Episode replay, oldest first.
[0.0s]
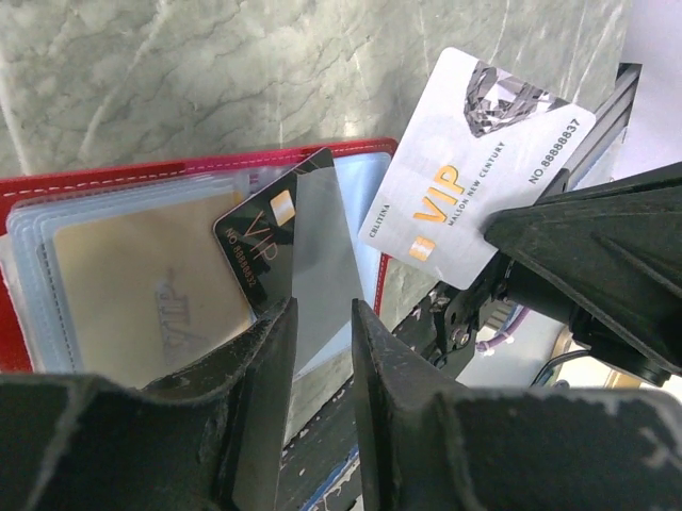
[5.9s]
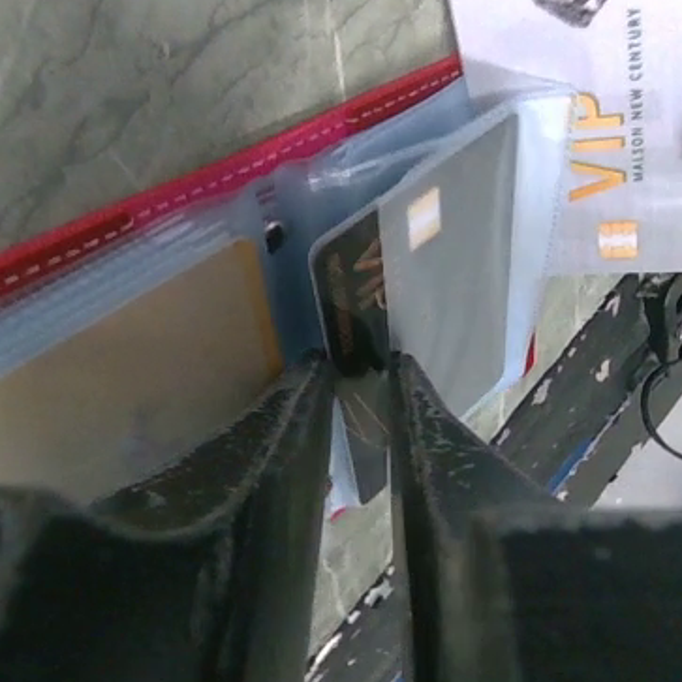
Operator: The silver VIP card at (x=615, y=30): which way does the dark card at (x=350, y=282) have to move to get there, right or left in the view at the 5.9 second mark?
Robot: right
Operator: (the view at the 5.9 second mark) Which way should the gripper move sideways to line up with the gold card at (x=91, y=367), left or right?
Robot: left
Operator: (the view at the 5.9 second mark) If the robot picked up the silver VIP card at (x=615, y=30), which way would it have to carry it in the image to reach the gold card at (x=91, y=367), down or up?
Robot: down
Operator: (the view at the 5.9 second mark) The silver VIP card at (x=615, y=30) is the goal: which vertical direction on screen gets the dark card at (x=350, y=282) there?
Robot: up
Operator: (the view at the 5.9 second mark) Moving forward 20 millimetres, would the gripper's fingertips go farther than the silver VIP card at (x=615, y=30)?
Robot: No.
